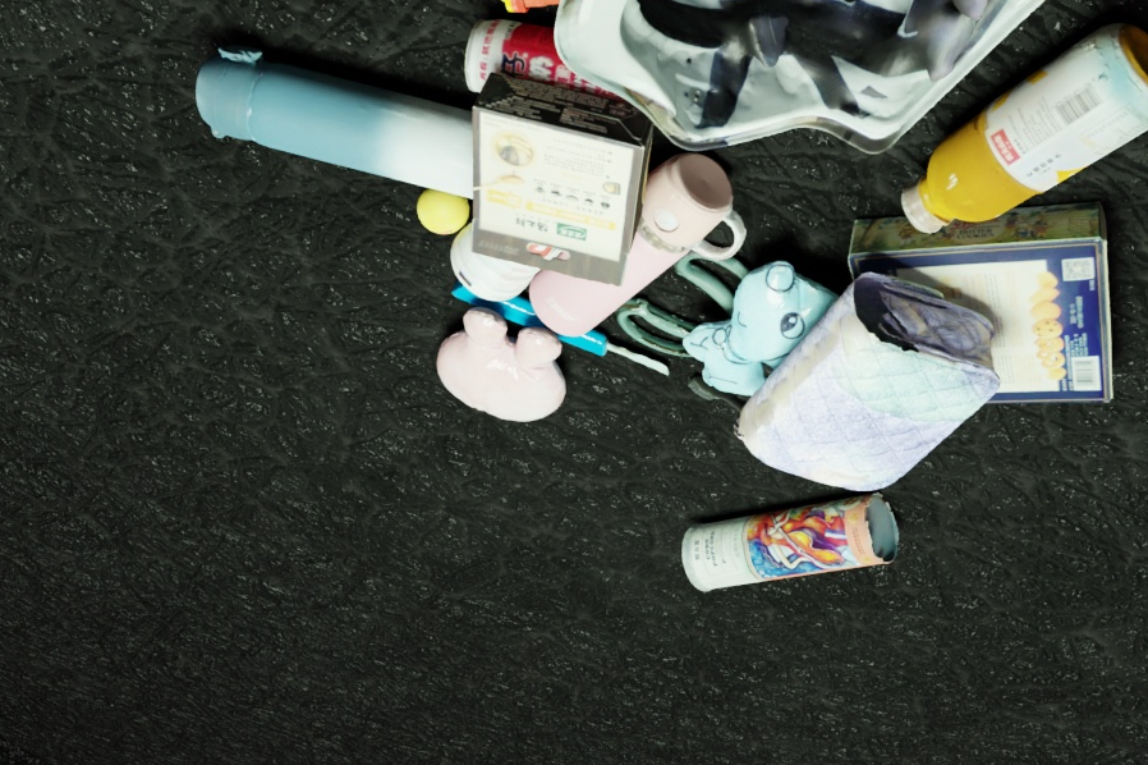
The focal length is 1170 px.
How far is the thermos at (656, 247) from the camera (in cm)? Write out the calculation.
Edges: (529, 296), (732, 191)
Real span parallel to the image plane ≈ 17.7 cm
Span in pixels = √((732 − 529)² + (296 − 191)²) = 229 px
Distance = focal length × real span ÷ span in pixels = 1170 × 17.7 ÷ 229 = 90.4 cm
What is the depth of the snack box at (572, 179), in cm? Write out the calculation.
Edges: (473, 137), (646, 176)
Real span parallel to the image plane ≈ 12.0 cm
Span in pixels = √((646 − 473)² + (176 − 137)²) = 177 px
Distance = focal length × real span ÷ span in pixels = 1170 × 12.0 ÷ 177 = 79.3 cm
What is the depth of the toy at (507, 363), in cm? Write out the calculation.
Edges: (439, 346), (566, 389)
Real span parallel to the image plane ≈ 12.0 cm
Span in pixels = √((566 − 439)² + (389 − 346)²) = 134 px
Distance = focal length × real span ÷ span in pixels = 1170 × 12.0 ÷ 134 = 104.8 cm
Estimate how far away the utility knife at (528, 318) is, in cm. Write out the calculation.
Edges: (456, 285), (669, 371)
Real span parallel to the image plane ≈ 20.2 cm
Span in pixels = √((669 − 456)² + (371 − 285)²) = 230 px
Distance = focal length × real span ÷ span in pixels = 1170 × 20.2 ÷ 230 = 102.8 cm
